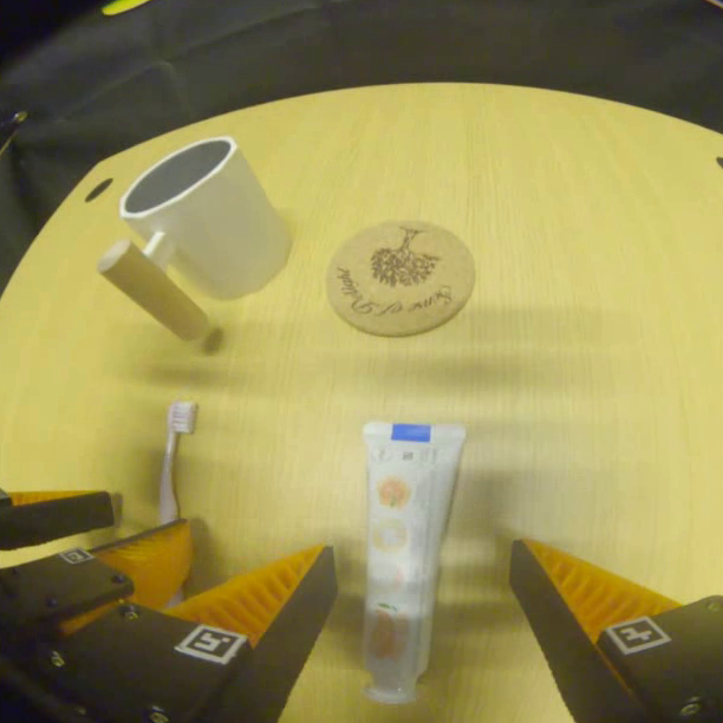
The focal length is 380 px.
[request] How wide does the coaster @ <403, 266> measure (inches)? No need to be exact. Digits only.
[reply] 4
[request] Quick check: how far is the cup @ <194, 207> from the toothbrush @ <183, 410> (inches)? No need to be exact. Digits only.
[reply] 5
